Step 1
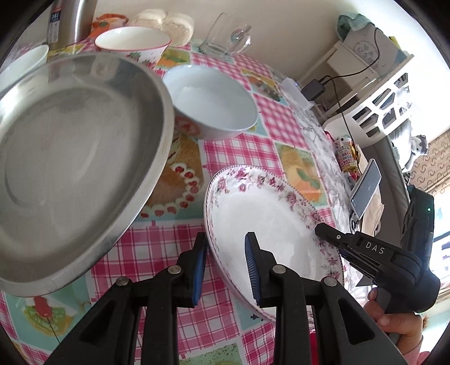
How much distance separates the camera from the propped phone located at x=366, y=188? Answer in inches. 13.0
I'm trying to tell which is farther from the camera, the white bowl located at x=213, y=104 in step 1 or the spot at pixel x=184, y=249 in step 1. white bowl located at x=213, y=104 in step 1
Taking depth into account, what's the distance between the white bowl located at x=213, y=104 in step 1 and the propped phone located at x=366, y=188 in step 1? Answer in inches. 16.2
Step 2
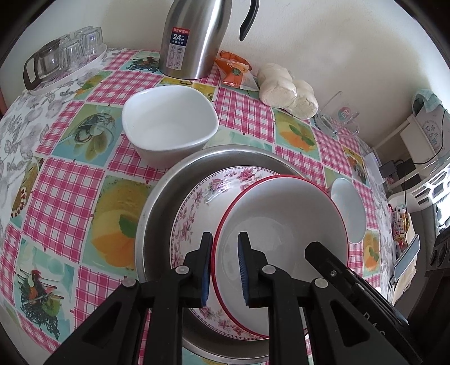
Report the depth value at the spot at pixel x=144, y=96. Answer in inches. 7.1
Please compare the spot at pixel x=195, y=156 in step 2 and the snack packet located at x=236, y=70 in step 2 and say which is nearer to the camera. spot at pixel x=195, y=156 in step 2
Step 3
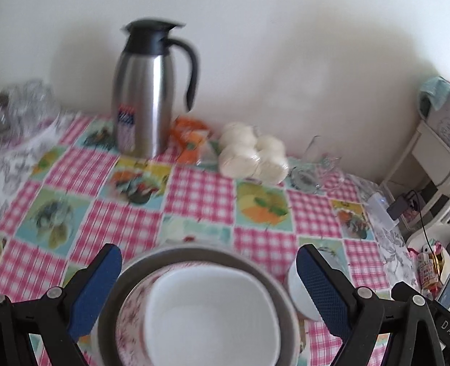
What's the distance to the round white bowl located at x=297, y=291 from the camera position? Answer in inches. 11.2
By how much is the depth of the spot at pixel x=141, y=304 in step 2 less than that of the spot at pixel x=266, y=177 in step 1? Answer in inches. 5.6
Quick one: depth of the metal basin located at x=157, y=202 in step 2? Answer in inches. 5.4
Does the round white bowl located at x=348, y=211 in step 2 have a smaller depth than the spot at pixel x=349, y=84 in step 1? yes
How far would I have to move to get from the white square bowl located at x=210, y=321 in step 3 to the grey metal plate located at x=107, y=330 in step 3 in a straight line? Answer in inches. 4.3
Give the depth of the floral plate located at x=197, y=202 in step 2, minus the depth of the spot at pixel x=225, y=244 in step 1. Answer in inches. 0.9
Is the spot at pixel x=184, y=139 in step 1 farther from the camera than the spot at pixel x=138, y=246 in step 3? no
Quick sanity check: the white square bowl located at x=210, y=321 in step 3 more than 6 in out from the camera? yes
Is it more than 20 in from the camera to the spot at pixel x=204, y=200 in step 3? no
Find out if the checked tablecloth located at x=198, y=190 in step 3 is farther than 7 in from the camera yes
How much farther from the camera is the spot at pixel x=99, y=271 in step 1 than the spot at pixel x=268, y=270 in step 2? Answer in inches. 1.0
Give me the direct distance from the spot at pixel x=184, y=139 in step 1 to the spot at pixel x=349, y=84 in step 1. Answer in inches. 22.9
